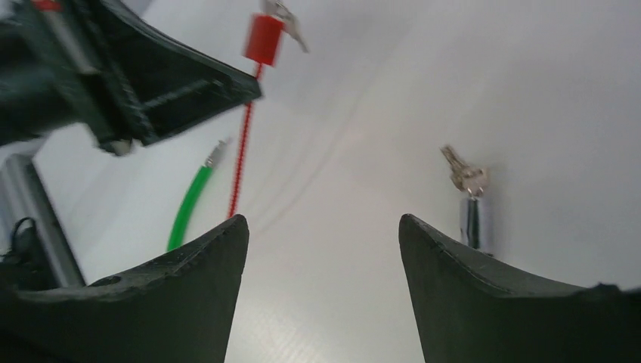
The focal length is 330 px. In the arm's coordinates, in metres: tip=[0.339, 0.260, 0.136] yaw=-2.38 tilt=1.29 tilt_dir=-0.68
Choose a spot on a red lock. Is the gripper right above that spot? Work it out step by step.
Red lock: pixel (267, 26)
Where the gripper would land: (391, 258)
Offset right in the picture ≈ -0.042 m
Offset up in the picture ≈ 0.143 m
Picture right, in the arm's axes = (cos(yaw), sin(yaw)) = (cos(-2.38), sin(-2.38)) = (-0.724, -0.690)
Picture up, in the arm's axes = (-sin(yaw), cos(yaw)) = (0.690, -0.724)
Move = offset right · picture right + offset up · picture up = -0.042 · (-0.724, -0.690) + 0.143 · (0.690, -0.724) = (0.129, -0.075) m
Target = tip + move = (0.339, 0.260) + (0.129, -0.075) = (0.468, 0.185) m
Length of the move = √(0.129² + (-0.075)²) = 0.149 m
Lined up (within 0.02 m)? 0.149 ≥ 0.02, so no
